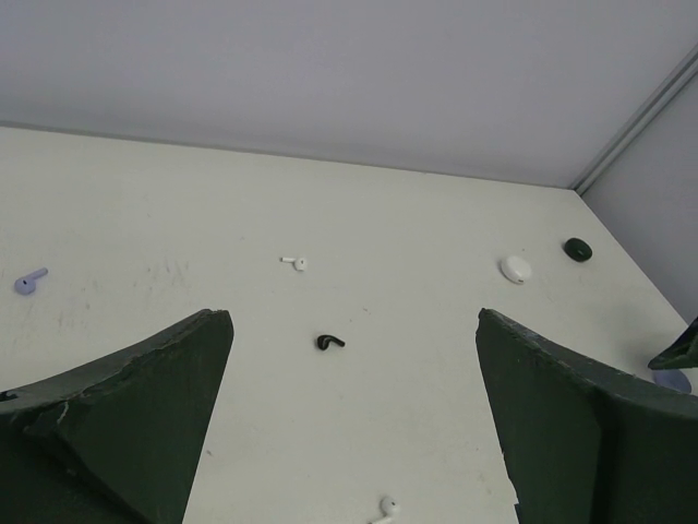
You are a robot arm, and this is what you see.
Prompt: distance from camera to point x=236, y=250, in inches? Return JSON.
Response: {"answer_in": 20}

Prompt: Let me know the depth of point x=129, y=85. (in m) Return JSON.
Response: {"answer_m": 0.54}

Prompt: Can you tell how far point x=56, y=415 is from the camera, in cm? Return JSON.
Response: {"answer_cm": 7}

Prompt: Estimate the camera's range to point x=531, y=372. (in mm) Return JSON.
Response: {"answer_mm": 102}

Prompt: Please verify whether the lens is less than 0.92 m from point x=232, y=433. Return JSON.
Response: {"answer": true}

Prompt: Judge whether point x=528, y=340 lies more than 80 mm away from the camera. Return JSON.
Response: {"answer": true}

